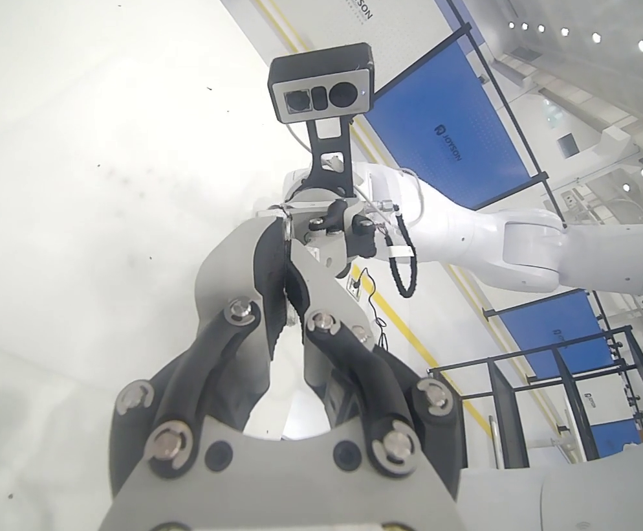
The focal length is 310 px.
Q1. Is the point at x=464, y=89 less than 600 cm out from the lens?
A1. Yes.

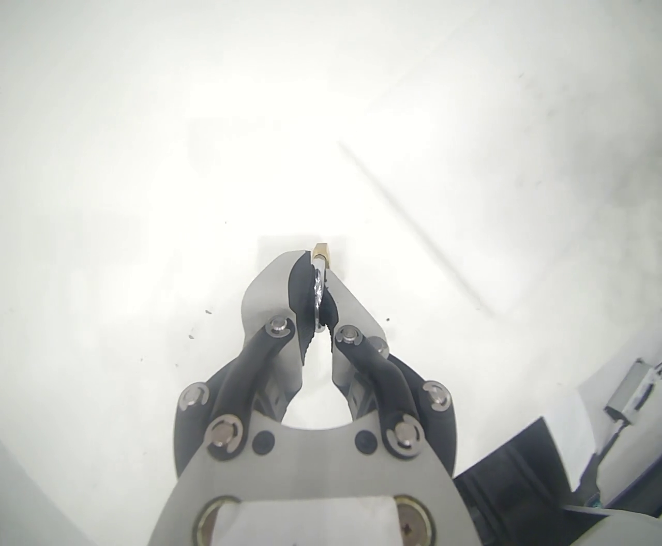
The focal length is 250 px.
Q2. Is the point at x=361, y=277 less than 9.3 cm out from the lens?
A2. No.

